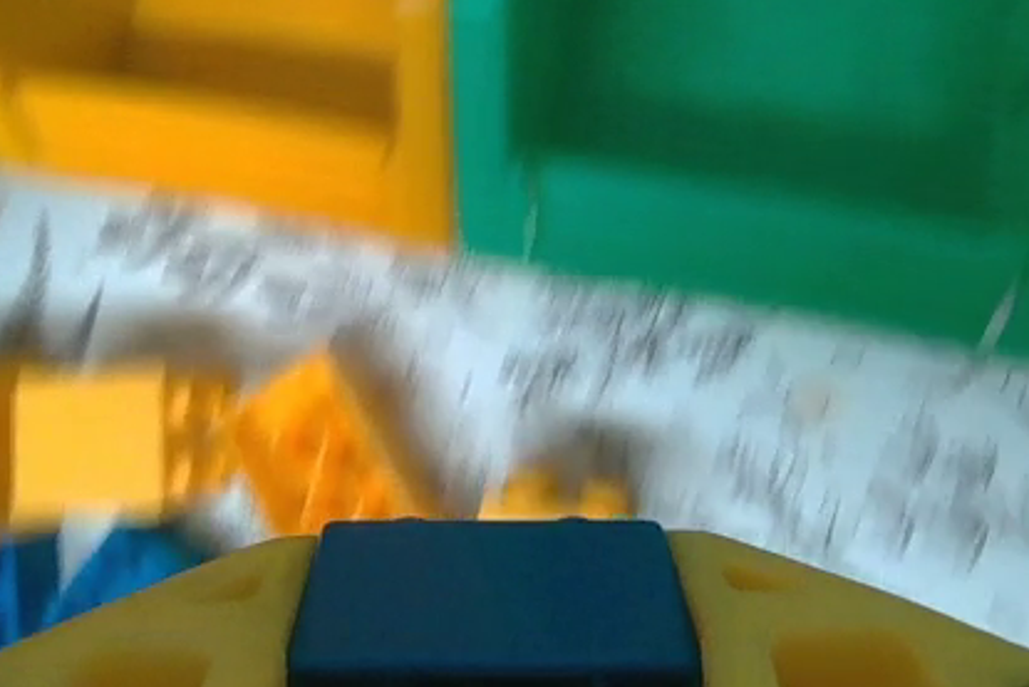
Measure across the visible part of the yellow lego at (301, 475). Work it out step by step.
Actual size ~ 3.2 cm
Endpoints: (258, 501), (381, 427)
Size in pixels = sqrt((381 - 258)**2 + (501 - 427)**2) = 144 px
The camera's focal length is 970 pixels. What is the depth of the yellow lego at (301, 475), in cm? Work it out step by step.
Distance = focal length * actual size / size in pixels = 970 * 3.2 / 144 = 21.6 cm
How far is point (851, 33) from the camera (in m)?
0.22
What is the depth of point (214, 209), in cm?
25.5
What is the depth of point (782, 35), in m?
0.23
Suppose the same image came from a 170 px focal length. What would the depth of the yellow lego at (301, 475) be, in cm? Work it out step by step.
Distance = focal length * actual size / size in pixels = 170 * 3.2 / 144 = 3.8 cm
